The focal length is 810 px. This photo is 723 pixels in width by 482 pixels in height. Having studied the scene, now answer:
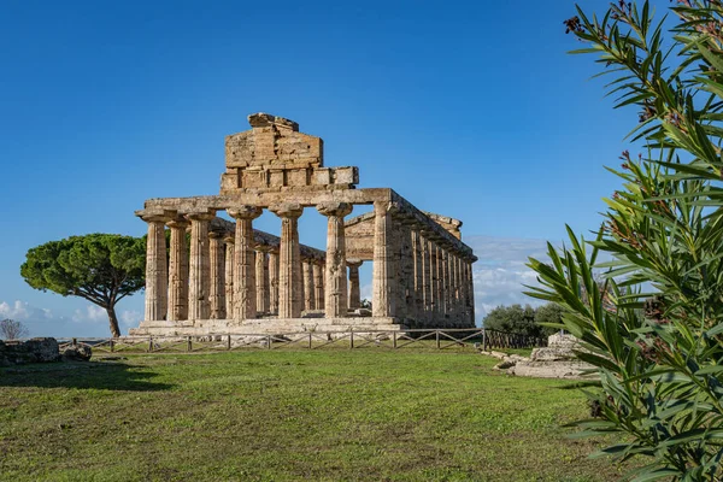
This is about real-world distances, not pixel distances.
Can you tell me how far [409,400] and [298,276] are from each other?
25305 mm

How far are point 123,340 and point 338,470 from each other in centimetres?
2661

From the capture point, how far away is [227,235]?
49688 millimetres

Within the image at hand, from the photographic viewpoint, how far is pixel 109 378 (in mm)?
19750

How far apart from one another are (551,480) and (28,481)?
279 inches

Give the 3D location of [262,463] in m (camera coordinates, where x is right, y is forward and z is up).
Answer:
(-1.45, 11.77, -3.24)

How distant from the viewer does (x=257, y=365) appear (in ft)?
78.6

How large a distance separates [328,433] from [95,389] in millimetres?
6639

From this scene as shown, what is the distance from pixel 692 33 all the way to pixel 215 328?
3720cm

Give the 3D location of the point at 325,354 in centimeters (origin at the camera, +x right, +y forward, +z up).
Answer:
(-121, 2761, -389)

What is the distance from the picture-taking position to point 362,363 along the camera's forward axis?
24453 mm

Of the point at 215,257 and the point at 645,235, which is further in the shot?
the point at 215,257

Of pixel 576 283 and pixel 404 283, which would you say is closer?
pixel 576 283

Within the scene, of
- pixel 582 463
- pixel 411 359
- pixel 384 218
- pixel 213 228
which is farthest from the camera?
pixel 213 228

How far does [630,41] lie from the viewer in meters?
4.68

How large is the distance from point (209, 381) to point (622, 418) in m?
16.0

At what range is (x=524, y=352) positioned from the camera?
3031 centimetres

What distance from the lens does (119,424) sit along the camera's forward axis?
14.9 m

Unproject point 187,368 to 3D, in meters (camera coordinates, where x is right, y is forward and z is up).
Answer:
(-4.85, 22.48, -3.54)

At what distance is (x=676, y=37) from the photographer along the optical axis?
472 cm

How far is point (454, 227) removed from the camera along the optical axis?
6162cm

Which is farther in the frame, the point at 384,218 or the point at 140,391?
the point at 384,218

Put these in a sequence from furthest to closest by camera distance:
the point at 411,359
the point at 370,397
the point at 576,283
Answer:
the point at 411,359 > the point at 370,397 > the point at 576,283
